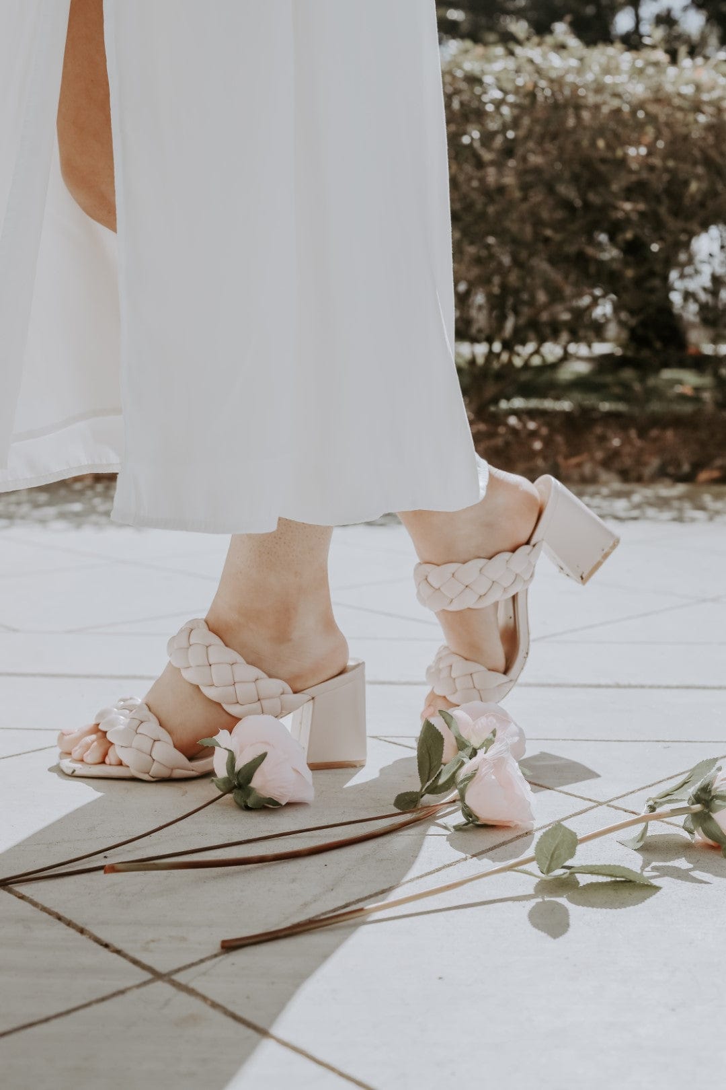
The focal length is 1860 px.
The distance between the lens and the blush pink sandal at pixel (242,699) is 139.2 centimeters.
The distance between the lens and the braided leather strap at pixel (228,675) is 139.2 centimeters.
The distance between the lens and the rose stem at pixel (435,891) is 116.3 centimeters.
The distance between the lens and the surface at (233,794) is 130.4 centimeters.
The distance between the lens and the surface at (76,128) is 140.4 centimeters.
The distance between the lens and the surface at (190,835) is 125.8 centimeters.
